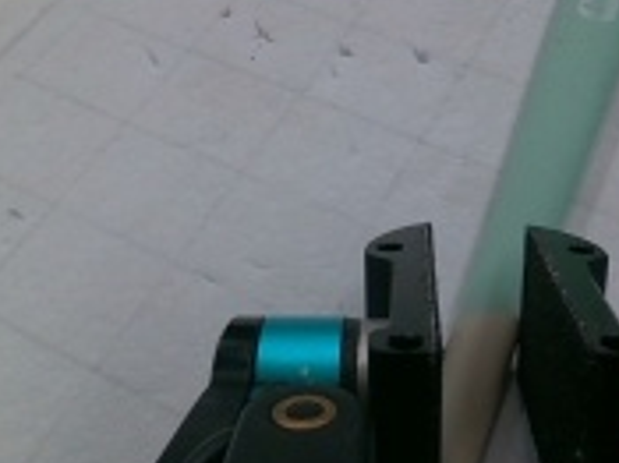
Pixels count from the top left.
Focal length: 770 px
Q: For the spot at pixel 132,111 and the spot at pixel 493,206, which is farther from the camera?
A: The spot at pixel 132,111.
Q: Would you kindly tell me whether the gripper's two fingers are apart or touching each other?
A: Apart
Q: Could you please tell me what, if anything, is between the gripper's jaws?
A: A long green and beige stick-like object is between the jaws.
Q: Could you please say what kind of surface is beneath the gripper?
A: A whitish surface with faint grid lines
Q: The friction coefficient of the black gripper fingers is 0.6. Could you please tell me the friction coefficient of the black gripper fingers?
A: 0.6
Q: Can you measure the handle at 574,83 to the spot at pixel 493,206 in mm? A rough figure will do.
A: 35 millimeters.
